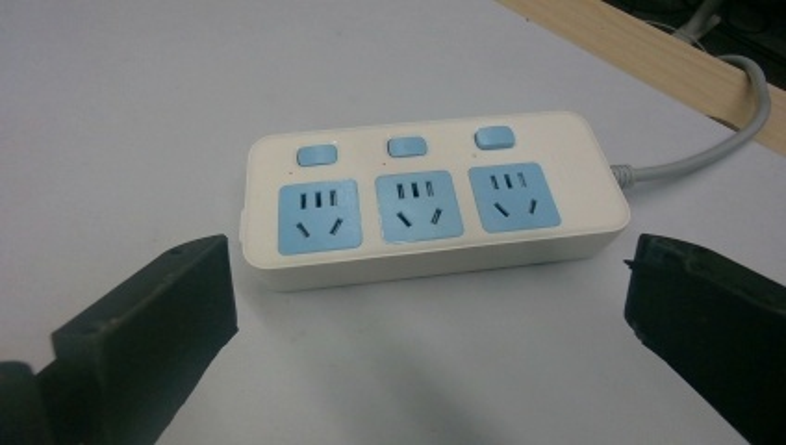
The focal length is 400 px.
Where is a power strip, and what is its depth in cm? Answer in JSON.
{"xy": [423, 199], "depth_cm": 17.4}
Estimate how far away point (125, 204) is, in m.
0.21
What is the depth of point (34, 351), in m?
0.17
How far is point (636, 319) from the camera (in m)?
0.09
